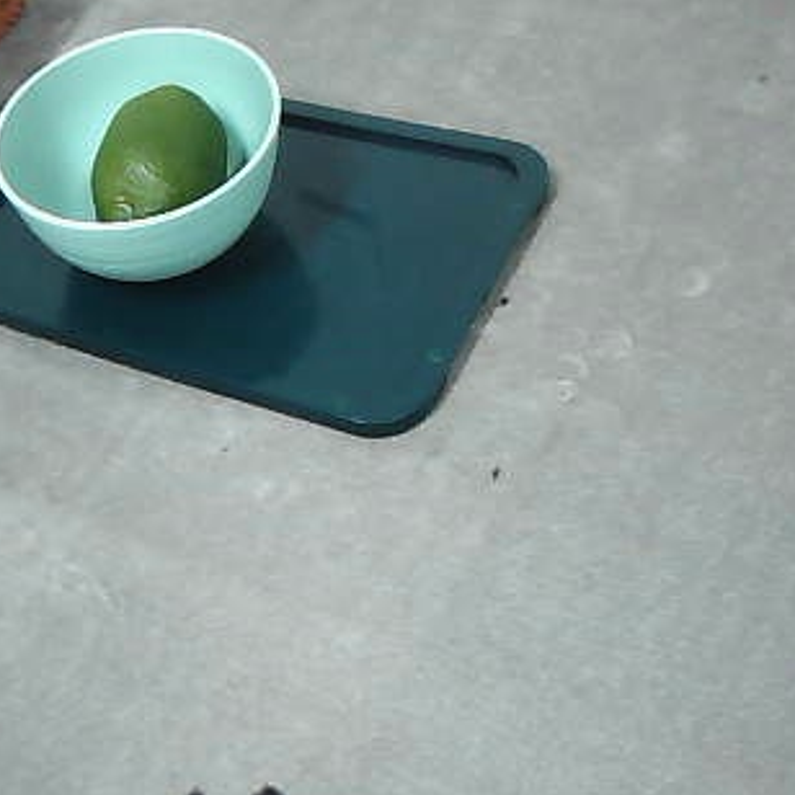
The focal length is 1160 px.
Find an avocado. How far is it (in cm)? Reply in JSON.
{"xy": [158, 153], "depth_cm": 45.4}
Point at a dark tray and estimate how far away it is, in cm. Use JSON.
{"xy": [401, 285], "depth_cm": 47.7}
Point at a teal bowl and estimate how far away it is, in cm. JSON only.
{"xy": [58, 189], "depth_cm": 48.8}
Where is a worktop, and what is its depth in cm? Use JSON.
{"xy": [724, 607], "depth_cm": 38.4}
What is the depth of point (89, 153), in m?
0.498
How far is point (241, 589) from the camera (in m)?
0.416
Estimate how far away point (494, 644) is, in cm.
39.0
